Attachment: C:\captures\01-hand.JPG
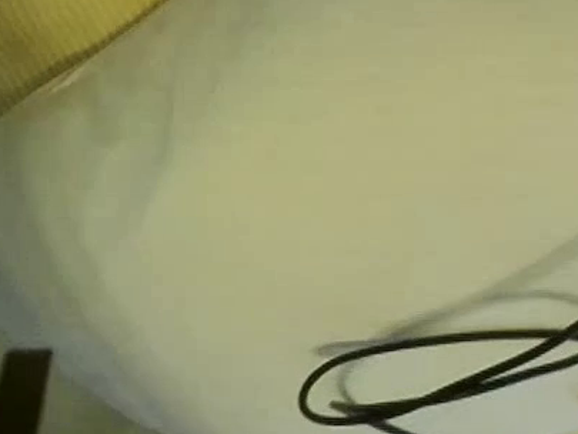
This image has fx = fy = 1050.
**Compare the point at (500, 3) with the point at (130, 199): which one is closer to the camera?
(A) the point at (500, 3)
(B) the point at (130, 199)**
A

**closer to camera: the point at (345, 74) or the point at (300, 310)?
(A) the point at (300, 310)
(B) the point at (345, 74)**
B

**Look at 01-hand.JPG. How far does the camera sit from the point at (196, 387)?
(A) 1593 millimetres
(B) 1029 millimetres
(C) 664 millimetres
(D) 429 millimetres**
C

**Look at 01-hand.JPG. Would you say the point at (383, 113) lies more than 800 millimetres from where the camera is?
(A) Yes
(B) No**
B

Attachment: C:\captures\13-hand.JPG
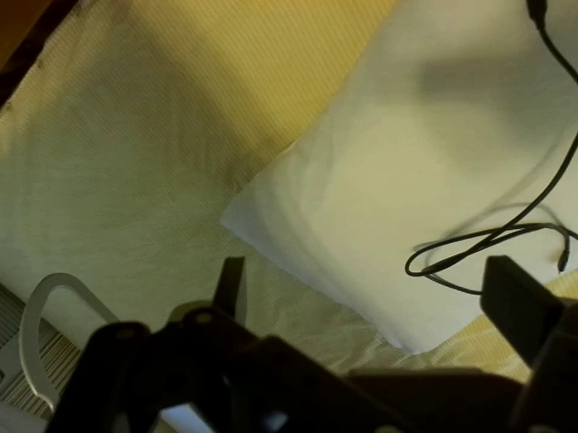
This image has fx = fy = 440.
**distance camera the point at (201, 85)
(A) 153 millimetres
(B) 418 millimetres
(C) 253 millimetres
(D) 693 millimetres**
D

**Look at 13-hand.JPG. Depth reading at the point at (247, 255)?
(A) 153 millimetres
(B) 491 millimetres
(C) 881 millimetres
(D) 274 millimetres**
C

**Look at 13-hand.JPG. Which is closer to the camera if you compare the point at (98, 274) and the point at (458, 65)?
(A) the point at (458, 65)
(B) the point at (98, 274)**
A

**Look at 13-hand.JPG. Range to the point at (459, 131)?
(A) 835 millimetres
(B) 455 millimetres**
B

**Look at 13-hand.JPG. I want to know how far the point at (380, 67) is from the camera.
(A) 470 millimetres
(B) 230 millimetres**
A

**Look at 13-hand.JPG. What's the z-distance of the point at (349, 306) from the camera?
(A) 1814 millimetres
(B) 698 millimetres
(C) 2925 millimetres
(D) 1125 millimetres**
B

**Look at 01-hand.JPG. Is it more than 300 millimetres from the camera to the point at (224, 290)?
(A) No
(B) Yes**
B

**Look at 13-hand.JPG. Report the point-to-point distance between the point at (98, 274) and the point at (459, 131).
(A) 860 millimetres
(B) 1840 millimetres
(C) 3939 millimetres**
A

